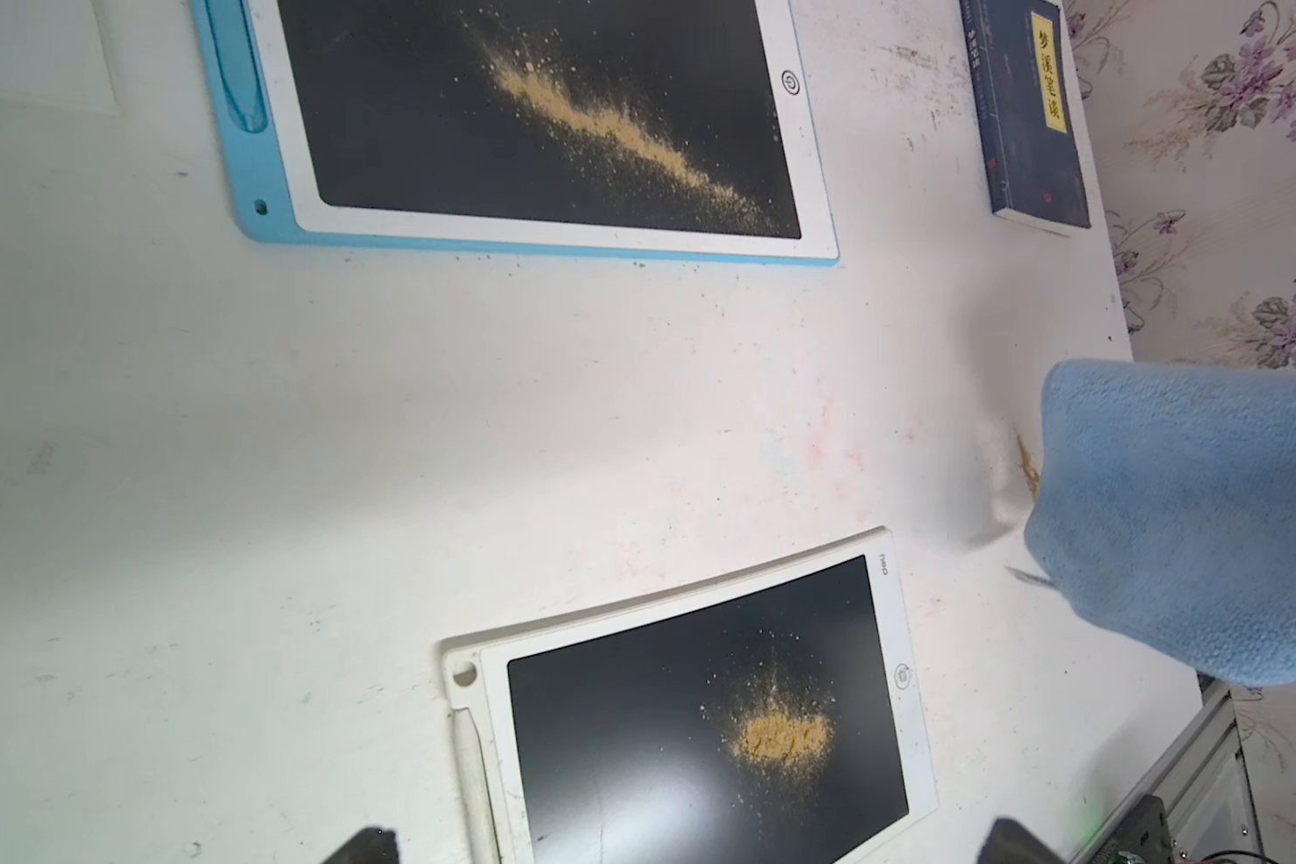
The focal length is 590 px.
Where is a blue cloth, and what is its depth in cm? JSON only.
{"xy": [1283, 522], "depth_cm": 26.3}
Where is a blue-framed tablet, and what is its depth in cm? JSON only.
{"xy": [446, 124], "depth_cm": 22.8}
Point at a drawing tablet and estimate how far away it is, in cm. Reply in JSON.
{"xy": [703, 750], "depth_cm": 26.7}
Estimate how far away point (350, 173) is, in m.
0.208
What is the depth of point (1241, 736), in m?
0.626
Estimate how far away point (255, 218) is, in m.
0.192
